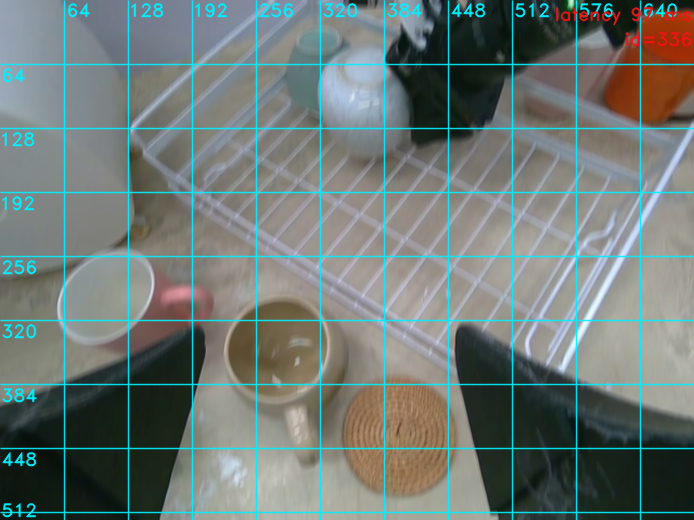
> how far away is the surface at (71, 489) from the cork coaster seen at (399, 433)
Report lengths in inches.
Between the cork coaster seen at (399, 433) and the surface at (71, 489), the distance is 12.9in.
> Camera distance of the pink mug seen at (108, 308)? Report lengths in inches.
The z-distance from the camera to the pink mug seen at (108, 308) is 15.0in.
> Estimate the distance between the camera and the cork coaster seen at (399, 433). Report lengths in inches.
From the viewpoint of this photo, the cork coaster seen at (399, 433) is 14.6in away.
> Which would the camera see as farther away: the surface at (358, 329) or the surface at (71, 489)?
When the surface at (358, 329) and the surface at (71, 489) are compared by camera distance, the farther is the surface at (358, 329).
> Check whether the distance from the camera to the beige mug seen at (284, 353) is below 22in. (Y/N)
Y
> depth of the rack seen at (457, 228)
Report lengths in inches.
The estimated depth of the rack seen at (457, 228) from the camera is 17.9in.
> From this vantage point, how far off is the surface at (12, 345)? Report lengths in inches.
Along the camera's viewing axis, the surface at (12, 345) is 17.5in out.
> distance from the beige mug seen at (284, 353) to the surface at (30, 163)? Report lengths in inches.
As the crow flies, the beige mug seen at (284, 353) to the surface at (30, 163) is 10.1in.
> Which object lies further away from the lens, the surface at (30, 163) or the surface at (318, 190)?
Comparing the surface at (30, 163) with the surface at (318, 190), the object at greater depth is the surface at (318, 190).
